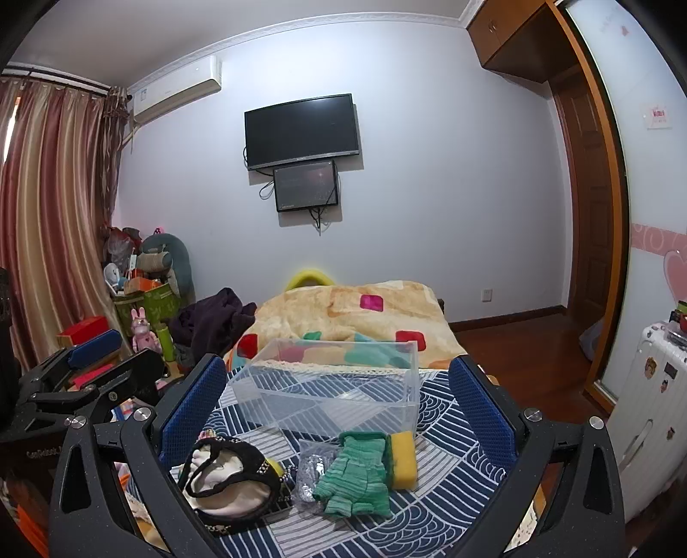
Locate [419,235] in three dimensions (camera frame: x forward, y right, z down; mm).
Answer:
(1684, 551, -330)

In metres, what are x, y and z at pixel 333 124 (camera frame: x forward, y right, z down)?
(1.459, -0.017, -1.015)

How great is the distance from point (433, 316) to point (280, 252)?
1.180 m

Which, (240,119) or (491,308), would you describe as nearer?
(240,119)

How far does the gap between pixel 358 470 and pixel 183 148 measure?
7.236 ft

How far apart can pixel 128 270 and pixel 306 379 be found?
184.0 centimetres

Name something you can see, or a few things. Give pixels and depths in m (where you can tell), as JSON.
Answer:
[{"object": "clear bin", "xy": [331, 386]}, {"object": "patterned cloth", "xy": [451, 434], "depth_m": 0.287}]

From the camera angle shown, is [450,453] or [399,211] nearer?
[450,453]

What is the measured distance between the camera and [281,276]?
5.940ft

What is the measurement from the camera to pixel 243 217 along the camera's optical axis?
1.713 meters

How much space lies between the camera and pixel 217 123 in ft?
5.054

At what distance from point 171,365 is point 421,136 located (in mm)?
1958

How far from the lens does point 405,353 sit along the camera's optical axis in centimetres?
42.5

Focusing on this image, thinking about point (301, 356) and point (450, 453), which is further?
point (301, 356)

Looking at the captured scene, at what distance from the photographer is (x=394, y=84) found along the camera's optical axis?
1410 millimetres

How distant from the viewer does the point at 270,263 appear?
1790mm

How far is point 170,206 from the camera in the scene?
1.709 metres

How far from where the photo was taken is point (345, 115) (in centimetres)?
143.8
